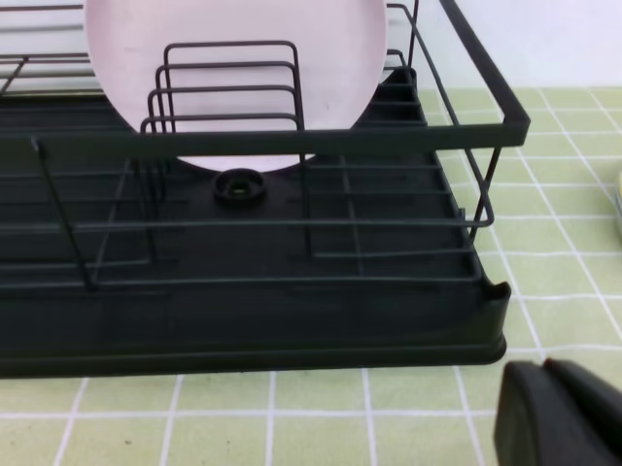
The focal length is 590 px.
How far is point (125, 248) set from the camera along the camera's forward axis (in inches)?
15.13

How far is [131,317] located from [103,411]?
59mm

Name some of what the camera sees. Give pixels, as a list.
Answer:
- wire dividers (228, 93)

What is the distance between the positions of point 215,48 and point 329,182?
122mm

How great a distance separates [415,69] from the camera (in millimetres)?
558

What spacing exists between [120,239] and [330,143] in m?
0.199

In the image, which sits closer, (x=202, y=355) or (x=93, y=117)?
(x=202, y=355)

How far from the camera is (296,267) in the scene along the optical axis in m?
0.374

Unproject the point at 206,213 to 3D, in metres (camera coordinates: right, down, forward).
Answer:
(-0.066, -0.026, 0.412)

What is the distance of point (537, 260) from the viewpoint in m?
0.386

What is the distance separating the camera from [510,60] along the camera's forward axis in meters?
0.562

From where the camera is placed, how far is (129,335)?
329mm

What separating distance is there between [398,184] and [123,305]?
8.44 inches

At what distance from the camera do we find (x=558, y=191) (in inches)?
17.47

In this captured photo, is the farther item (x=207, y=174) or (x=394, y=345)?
(x=207, y=174)

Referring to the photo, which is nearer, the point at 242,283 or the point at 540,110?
the point at 242,283

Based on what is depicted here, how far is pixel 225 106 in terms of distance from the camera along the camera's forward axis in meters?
0.417

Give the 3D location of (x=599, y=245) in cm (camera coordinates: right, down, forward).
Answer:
(20.0, -0.3, 40.0)
